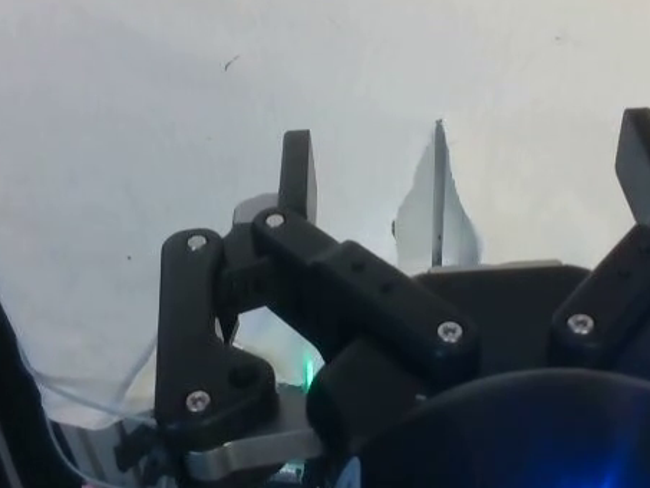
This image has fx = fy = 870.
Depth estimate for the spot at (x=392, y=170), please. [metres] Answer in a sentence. The z-distance from the camera to the spot at (x=392, y=170) is 0.672 m.
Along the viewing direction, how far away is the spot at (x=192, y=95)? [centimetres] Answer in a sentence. The estimated depth of the spot at (x=192, y=95) from the camera is 63.1 cm.
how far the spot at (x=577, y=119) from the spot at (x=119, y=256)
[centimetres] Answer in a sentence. The vector from the spot at (x=577, y=119) to the spot at (x=119, y=256) has a length of 38.6 cm.
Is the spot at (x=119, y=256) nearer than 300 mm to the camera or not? No.
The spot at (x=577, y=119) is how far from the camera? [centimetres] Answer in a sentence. In camera coordinates, the spot at (x=577, y=119) has a depth of 63.9 cm.
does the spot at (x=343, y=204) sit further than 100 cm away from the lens No.
